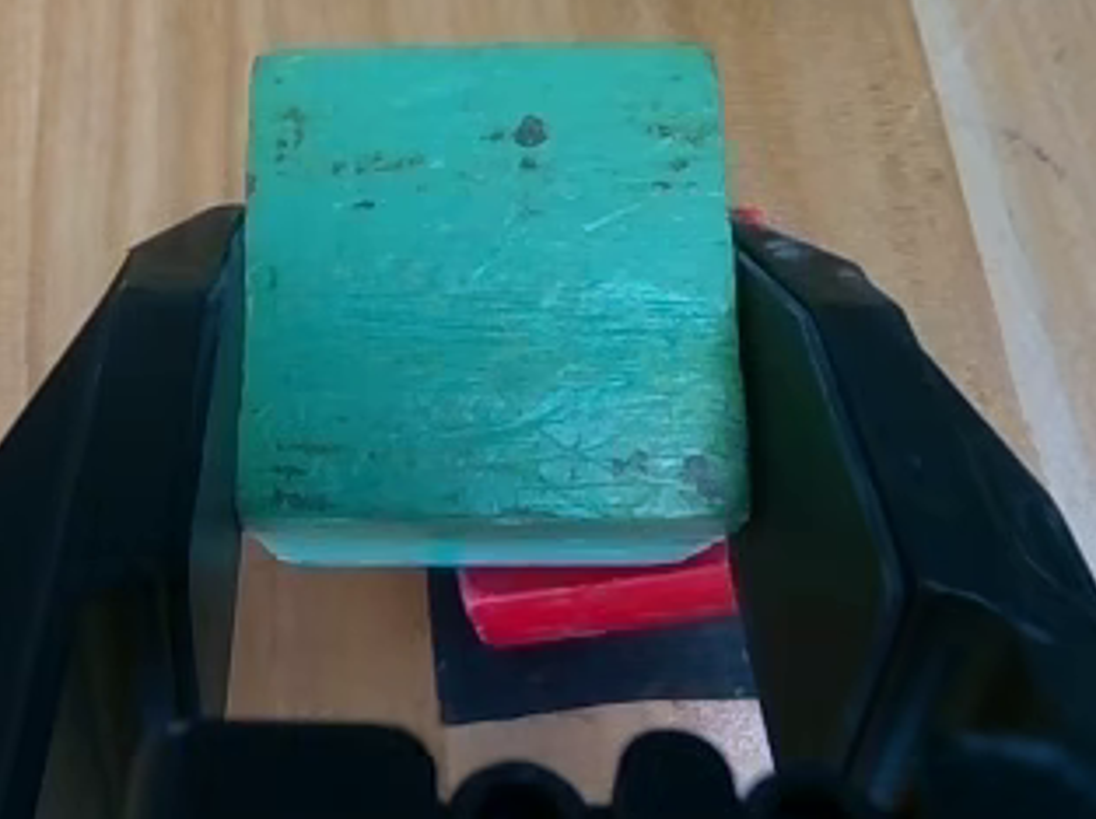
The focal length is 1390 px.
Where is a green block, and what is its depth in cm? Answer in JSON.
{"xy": [495, 327], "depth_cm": 10.7}
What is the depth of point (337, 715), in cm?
17.8
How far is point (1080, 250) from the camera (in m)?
0.191
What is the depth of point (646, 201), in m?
0.111
